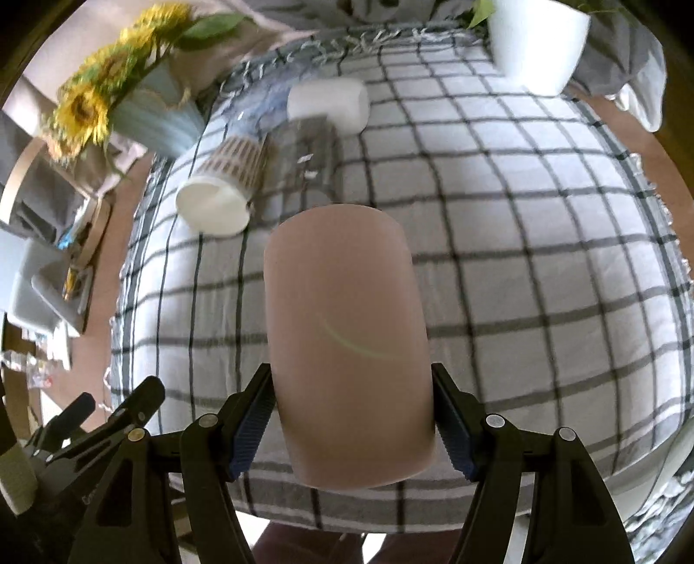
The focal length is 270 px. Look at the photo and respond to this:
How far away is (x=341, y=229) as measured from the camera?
0.299ft

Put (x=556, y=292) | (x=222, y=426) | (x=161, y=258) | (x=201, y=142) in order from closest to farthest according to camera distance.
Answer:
(x=222, y=426) → (x=556, y=292) → (x=161, y=258) → (x=201, y=142)

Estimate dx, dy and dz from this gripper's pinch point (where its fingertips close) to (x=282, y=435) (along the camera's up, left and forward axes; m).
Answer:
(-0.067, 0.053, 0.049)

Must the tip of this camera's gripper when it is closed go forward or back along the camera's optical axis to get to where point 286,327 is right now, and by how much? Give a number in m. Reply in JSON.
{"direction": "back", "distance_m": 0.036}

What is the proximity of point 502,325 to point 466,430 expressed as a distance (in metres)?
0.118

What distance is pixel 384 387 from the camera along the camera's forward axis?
0.084 metres

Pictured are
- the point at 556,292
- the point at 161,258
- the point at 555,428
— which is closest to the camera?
the point at 555,428

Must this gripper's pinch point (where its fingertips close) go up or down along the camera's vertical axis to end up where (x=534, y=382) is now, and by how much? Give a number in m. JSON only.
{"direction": "down", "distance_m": 0.021}

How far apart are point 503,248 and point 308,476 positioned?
0.627ft

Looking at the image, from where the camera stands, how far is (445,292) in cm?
17.9

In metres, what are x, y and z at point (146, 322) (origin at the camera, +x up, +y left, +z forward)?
(-0.029, 0.243, 0.249)

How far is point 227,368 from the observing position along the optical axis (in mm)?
204

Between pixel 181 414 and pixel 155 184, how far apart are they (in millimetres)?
377

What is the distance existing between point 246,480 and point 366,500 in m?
0.102

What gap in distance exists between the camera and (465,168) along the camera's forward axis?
0.202m

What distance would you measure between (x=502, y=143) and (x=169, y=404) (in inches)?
16.77

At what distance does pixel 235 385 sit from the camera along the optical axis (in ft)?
0.652

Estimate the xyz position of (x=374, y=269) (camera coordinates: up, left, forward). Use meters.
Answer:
(0.010, -0.008, 0.091)

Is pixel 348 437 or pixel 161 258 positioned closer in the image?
pixel 348 437

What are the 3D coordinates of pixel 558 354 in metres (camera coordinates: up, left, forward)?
(-0.040, -0.148, 0.144)

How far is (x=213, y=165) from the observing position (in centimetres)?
18.8

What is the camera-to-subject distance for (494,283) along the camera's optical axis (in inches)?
6.74

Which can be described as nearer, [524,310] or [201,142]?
[524,310]

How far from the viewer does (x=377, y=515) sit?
144mm

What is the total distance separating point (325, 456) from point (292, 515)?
0.145m

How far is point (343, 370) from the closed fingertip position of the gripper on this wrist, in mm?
47

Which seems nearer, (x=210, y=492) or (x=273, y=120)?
(x=210, y=492)
